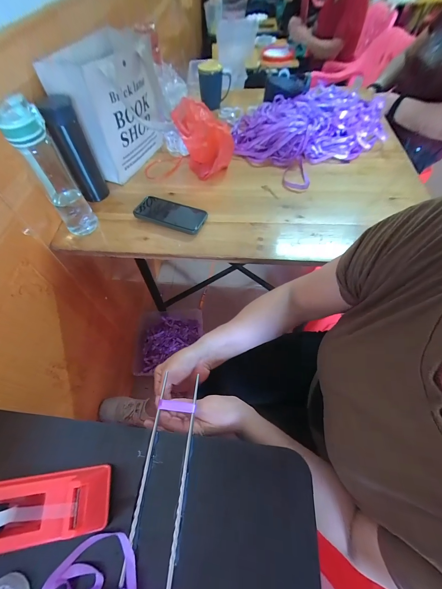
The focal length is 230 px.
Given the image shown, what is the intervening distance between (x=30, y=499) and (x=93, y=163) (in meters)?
0.648

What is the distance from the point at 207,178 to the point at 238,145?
17.5cm

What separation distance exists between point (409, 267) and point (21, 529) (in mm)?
448

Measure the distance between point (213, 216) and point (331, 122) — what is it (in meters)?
0.448

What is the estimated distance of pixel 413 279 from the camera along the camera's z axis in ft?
0.752

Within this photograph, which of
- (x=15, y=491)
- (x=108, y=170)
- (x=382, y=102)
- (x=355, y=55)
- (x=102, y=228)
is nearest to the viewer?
(x=15, y=491)

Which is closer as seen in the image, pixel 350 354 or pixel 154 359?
pixel 350 354

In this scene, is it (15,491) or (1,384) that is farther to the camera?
(1,384)

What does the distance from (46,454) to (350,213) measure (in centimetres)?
74.8

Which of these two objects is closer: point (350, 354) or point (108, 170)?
point (350, 354)

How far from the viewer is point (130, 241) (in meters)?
0.529

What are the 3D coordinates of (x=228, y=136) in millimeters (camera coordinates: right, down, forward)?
(14, -385, 608)

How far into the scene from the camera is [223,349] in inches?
15.49

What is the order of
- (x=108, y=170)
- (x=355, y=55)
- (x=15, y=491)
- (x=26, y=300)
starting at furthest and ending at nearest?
(x=355, y=55), (x=108, y=170), (x=26, y=300), (x=15, y=491)

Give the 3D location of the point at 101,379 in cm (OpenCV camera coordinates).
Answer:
(-43.0, 30.6, 78.1)

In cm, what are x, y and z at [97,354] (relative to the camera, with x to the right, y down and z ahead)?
(-42.7, 20.8, 75.5)

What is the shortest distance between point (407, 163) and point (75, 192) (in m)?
0.907

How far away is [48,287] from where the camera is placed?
517 millimetres

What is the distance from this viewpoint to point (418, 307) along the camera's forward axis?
22.0 cm

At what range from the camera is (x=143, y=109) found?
62.4cm

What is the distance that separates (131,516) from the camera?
0.245m

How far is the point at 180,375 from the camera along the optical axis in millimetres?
355

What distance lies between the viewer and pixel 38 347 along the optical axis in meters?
0.492
